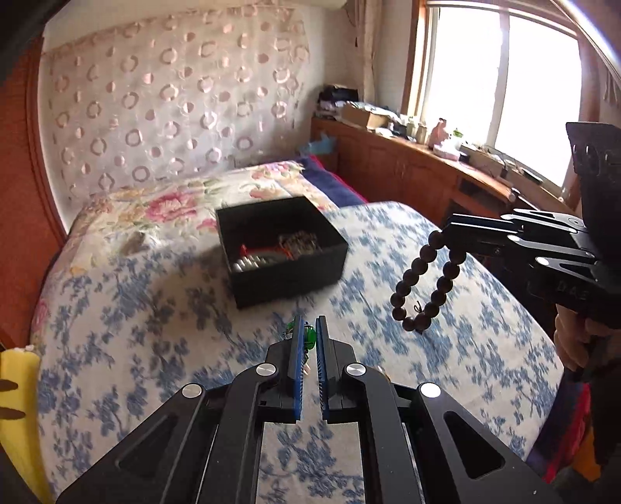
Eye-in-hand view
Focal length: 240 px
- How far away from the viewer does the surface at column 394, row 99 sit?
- The camera is 1.598 meters from the surface at column 394, row 99.
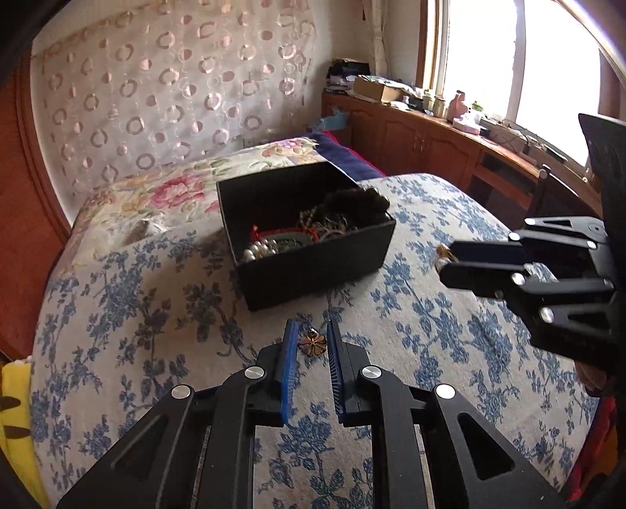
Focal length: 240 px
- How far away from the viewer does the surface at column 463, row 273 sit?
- The camera is 0.117 meters from the surface at column 463, row 273.
